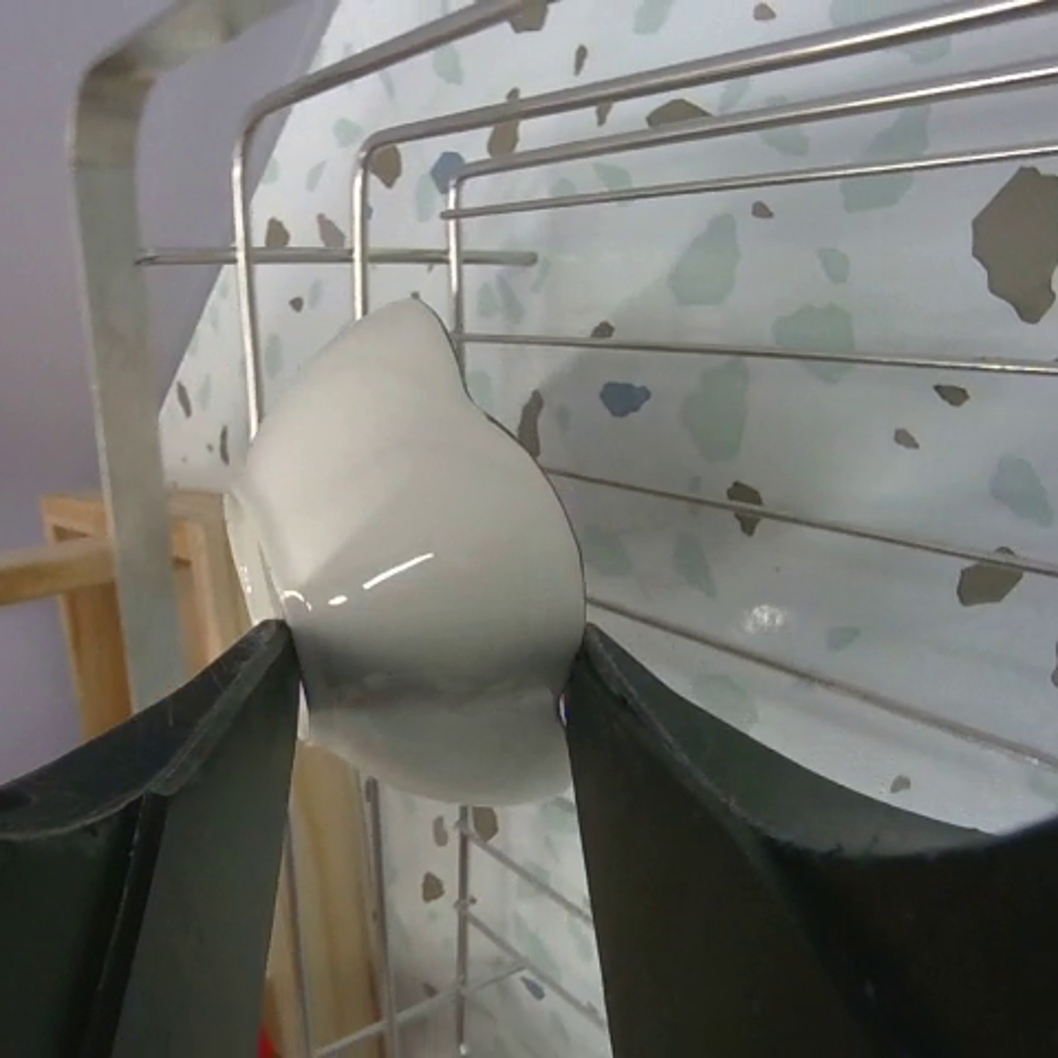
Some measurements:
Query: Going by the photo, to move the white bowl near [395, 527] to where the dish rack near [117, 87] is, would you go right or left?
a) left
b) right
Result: a) left
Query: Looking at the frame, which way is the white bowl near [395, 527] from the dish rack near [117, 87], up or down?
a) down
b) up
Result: a) down
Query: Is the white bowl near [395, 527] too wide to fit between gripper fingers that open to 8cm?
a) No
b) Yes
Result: a) No
